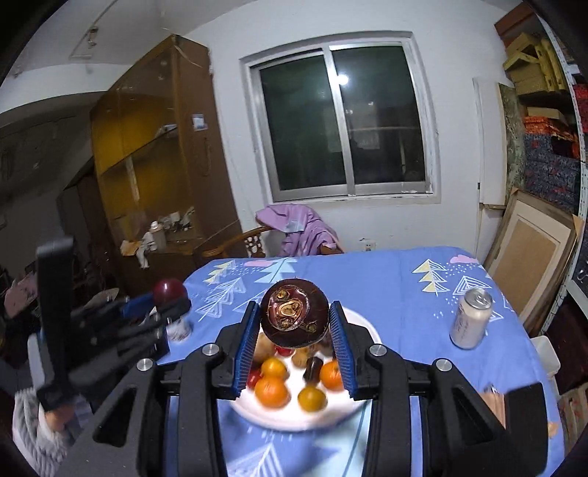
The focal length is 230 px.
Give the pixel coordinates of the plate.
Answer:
[362, 321]

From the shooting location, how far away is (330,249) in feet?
3.126

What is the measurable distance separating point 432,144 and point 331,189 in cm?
76.1

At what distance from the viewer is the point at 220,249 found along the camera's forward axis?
1157mm

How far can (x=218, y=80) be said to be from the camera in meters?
1.190

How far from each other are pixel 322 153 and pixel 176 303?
4.761 feet

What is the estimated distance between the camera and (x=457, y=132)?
955 mm

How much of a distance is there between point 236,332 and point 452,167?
148.3 cm

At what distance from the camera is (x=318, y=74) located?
3.845 ft

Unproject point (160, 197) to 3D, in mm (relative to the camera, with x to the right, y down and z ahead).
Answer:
(-1117, -441, 1594)

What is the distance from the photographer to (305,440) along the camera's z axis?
0.708ft

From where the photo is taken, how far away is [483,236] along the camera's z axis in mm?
1124

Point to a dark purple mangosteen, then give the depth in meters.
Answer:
(294,312), 0.114 meters

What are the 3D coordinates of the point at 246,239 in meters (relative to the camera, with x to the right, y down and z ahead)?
(-0.287, -0.063, 1.308)

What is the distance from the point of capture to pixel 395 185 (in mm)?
1338

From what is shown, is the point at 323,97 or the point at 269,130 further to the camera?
the point at 269,130

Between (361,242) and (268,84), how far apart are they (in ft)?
4.296

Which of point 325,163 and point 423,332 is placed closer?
point 423,332

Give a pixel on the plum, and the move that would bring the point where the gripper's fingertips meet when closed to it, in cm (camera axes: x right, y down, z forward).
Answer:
(169,289), offset (-12.6, 0.2, 6.9)
